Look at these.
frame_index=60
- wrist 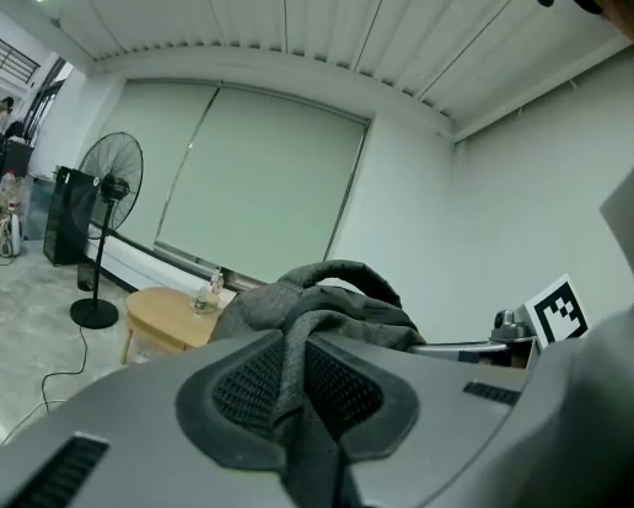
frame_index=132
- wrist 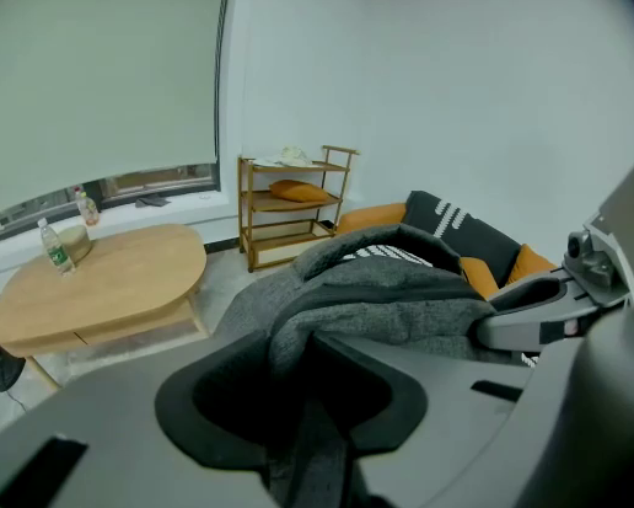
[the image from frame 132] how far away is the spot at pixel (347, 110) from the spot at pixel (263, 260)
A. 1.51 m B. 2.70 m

A.

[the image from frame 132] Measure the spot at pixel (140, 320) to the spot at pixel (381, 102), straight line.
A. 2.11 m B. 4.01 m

A.

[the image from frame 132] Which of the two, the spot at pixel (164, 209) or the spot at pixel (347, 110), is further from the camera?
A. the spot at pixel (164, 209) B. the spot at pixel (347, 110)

B.

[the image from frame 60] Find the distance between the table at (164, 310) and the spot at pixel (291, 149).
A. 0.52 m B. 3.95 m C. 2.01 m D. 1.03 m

C.

